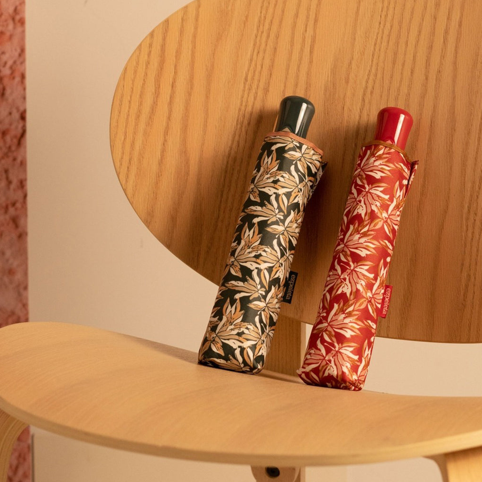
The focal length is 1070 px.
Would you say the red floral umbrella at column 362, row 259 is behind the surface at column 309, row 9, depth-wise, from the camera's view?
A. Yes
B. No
B
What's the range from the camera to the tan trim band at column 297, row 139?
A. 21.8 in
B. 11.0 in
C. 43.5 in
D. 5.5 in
C
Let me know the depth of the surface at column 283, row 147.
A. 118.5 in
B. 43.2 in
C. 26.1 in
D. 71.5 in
B
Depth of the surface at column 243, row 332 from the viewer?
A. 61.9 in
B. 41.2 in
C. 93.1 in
B
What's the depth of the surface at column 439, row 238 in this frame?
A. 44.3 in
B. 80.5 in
A
